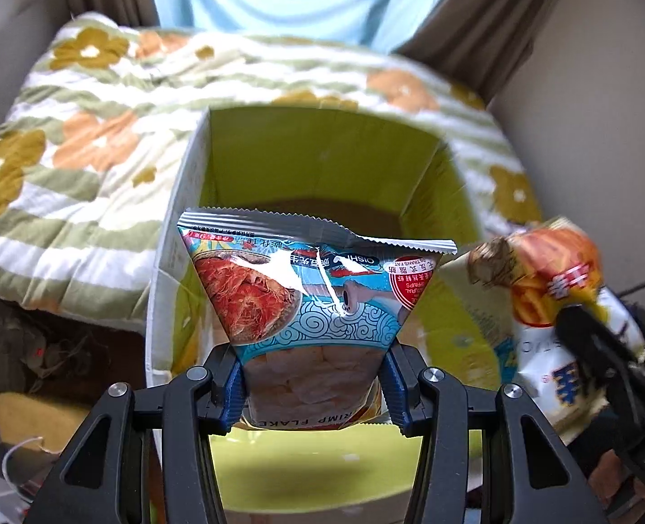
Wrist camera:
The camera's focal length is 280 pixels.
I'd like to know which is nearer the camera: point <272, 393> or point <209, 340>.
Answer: Point <272, 393>
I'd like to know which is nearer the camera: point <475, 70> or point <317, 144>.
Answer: Point <317, 144>
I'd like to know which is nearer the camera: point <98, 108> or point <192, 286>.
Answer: Point <192, 286>
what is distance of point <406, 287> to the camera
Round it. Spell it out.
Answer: Four inches
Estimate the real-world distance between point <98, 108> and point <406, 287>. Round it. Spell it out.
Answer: Thirty-four inches
